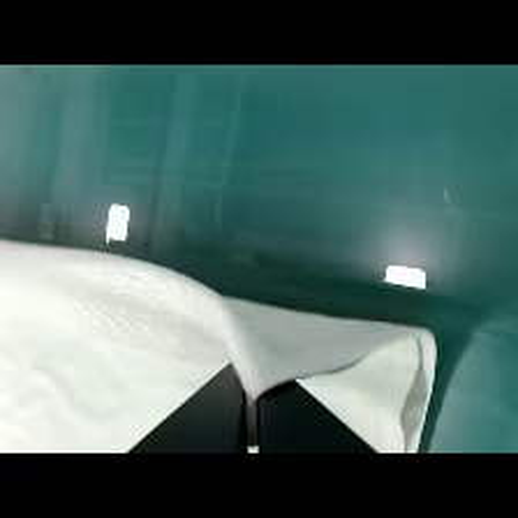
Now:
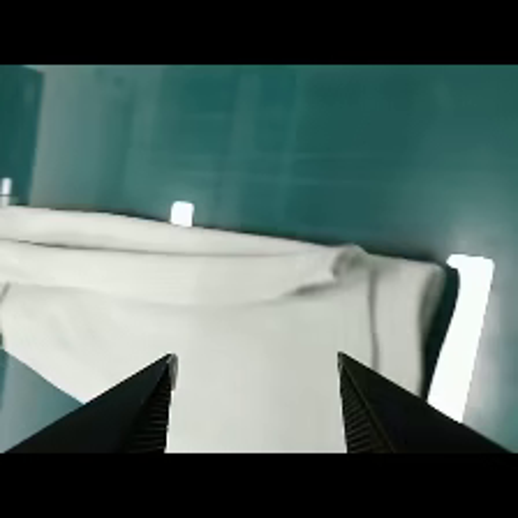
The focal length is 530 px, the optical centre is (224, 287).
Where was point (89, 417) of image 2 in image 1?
on the gripper
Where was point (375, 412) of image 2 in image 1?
on the gripper
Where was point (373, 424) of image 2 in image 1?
on the gripper
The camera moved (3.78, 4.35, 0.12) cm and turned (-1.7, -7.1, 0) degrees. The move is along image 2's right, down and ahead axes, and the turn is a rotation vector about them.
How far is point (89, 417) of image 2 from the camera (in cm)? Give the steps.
In image 1: it moves with the camera, so can't triangulate
Estimated depth ~ 12.1 cm
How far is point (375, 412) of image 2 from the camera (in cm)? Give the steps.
In image 1: it moves with the camera, so can't triangulate
Estimated depth ~ 12.6 cm
